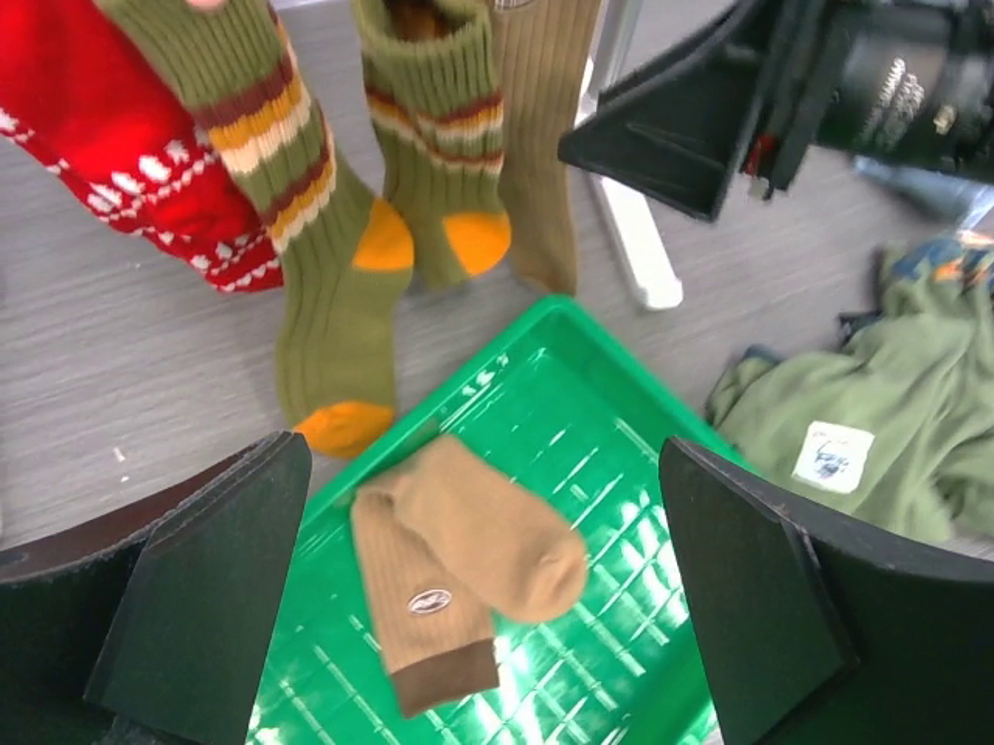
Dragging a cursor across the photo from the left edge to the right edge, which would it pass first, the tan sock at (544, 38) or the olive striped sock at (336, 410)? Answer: The olive striped sock
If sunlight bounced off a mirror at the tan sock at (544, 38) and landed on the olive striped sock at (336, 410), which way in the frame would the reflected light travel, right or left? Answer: Left
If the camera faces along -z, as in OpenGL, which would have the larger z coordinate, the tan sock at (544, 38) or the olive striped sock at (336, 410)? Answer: The tan sock
